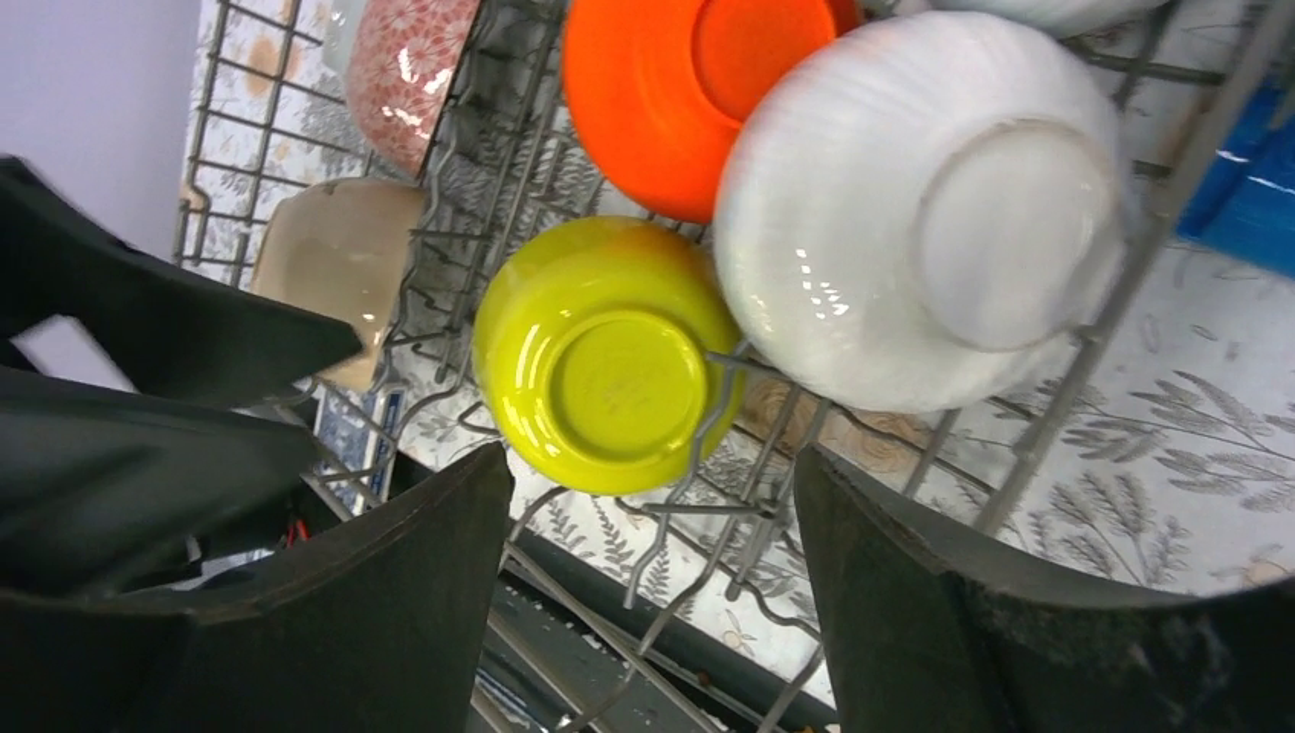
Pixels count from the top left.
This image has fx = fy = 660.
The lime-yellow bowl at pixel [605, 319] measures 9.4 cm across.
The range from the camera to the white bowl at pixel [920, 251] is 15.2 cm.
The white bowl at pixel [920, 251] lies at a distance from the orange bowl at pixel [672, 64] of about 9.7 cm.
